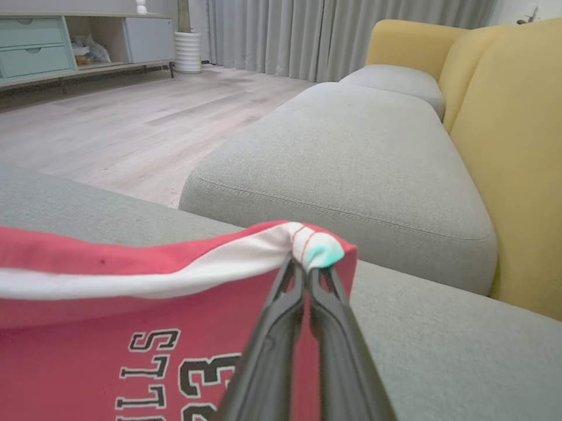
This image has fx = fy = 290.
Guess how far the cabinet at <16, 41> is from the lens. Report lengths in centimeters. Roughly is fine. 174 cm
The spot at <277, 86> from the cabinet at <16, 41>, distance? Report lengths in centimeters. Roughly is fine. 194 cm
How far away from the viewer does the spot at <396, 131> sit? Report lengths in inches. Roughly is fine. 29 in
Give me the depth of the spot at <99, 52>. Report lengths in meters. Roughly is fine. 2.37 m
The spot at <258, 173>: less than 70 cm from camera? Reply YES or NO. YES
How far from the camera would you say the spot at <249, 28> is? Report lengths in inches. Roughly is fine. 136 in
